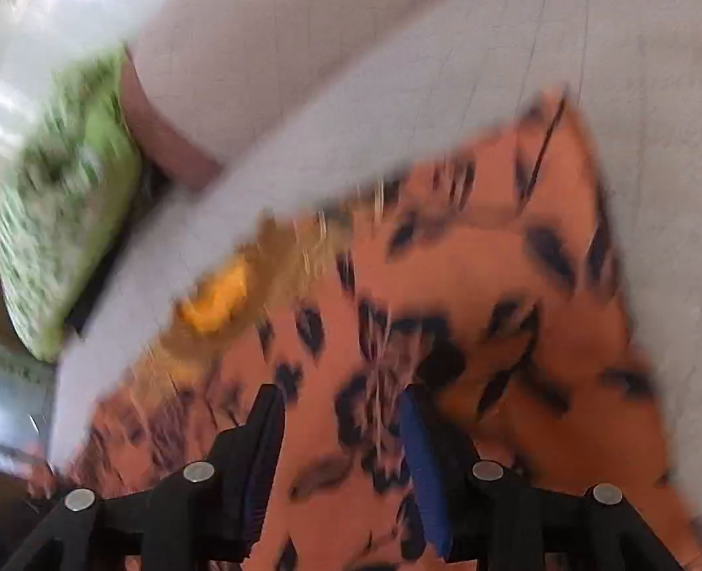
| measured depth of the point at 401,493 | 136 millimetres |
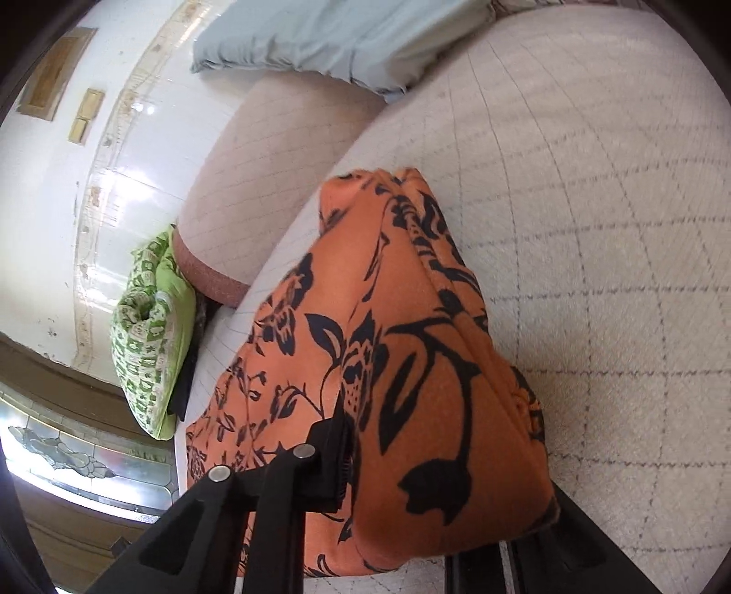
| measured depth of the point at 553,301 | 105 millimetres |
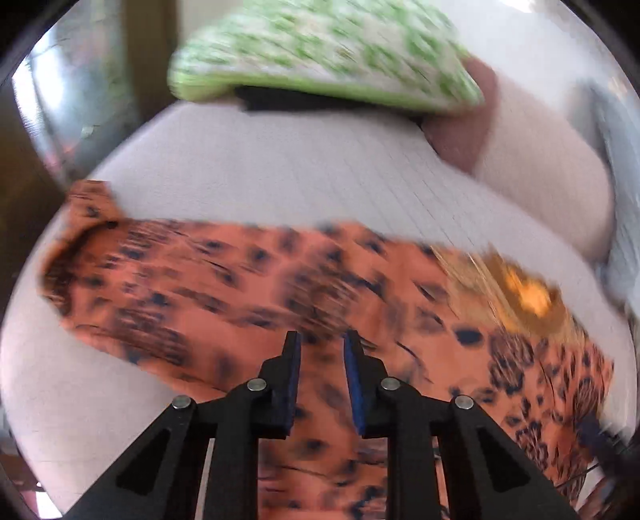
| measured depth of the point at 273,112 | 321 millimetres |
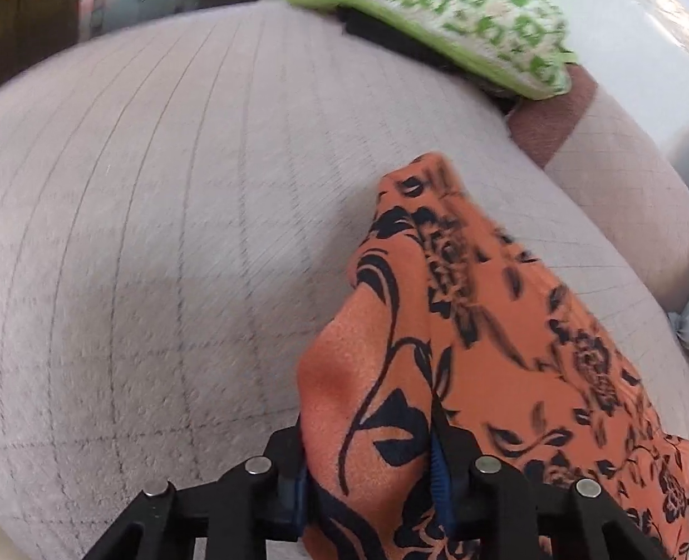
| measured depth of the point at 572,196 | 479 millimetres |
